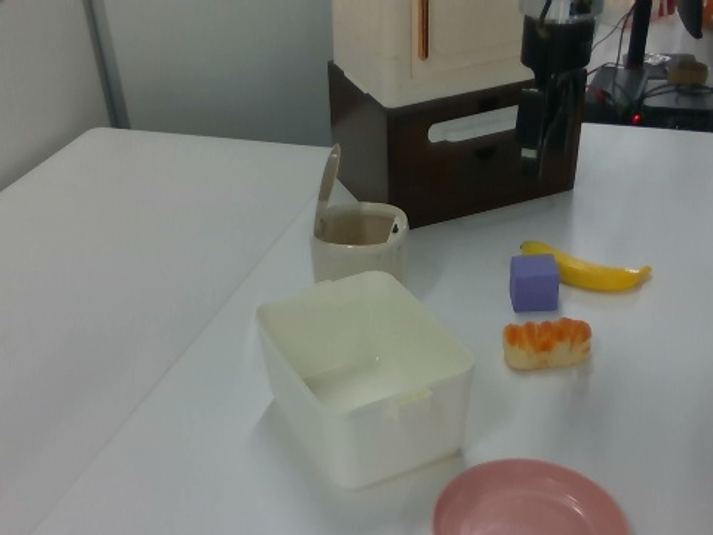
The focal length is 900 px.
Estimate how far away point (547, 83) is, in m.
0.973
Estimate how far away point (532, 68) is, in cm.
97.5
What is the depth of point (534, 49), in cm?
96.4
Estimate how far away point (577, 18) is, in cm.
94.3
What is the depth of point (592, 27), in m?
0.954
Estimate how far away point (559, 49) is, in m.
0.951
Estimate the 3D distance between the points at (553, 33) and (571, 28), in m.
0.020
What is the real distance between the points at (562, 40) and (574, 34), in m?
0.013
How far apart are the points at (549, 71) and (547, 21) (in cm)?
5.1
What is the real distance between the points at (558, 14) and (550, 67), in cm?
5.7
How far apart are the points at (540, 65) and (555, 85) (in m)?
0.029
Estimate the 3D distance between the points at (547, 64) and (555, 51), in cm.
1.6
